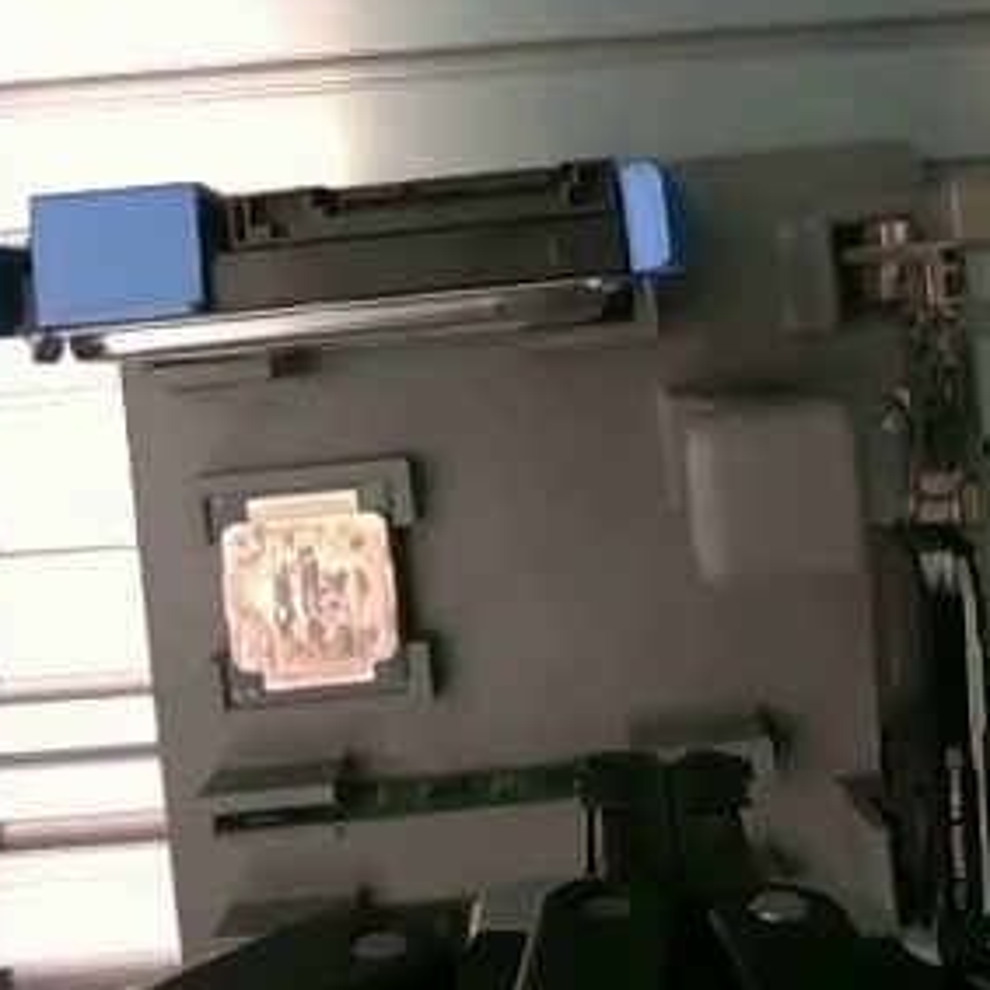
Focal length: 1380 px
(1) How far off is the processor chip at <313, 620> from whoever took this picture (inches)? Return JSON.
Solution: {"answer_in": 13.8}
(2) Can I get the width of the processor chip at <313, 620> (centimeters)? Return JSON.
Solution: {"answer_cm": 4.4}
